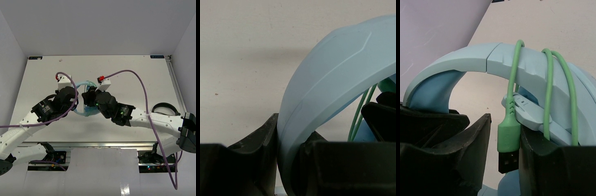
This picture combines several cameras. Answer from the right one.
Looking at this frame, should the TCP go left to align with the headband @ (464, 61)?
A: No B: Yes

B

